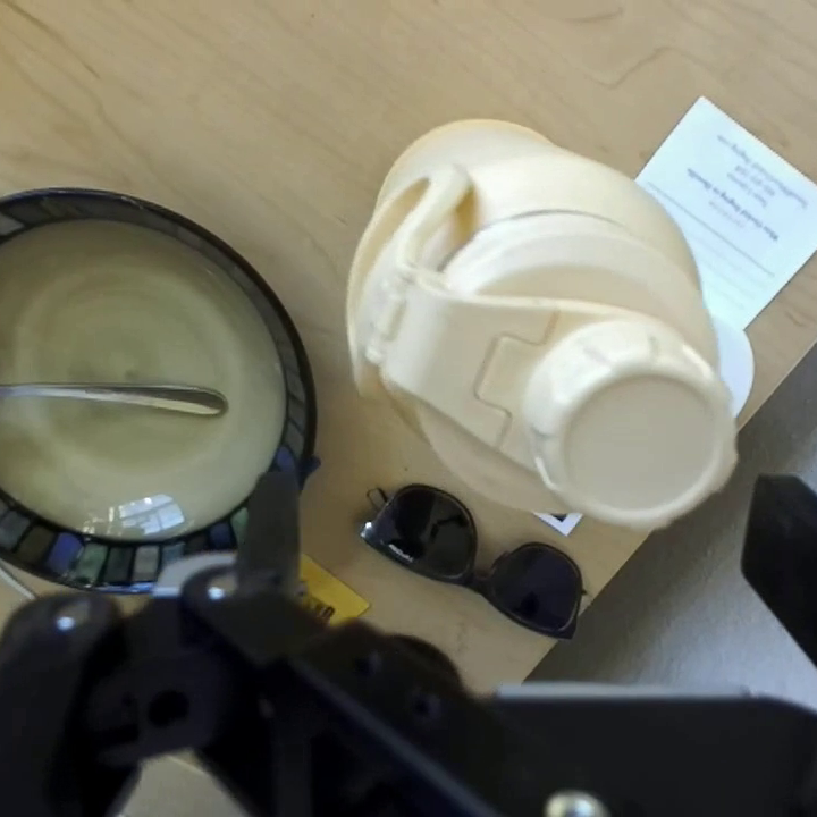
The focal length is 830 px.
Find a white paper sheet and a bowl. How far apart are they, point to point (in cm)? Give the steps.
White paper sheet: pixel (752, 211), depth ≈ 39.9 cm
Bowl: pixel (72, 287), depth ≈ 40.8 cm
Gap in the image plane ≈ 33.1 cm
Depth gap = 40.8 − 39.9 = 0.9 cm
Distance = √(gap in the image plane² + depth gap²) = √(33.1² + 0.9²) = 33.1 cm
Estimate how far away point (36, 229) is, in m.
0.38
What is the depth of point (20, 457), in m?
0.43
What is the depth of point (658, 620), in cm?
58.0
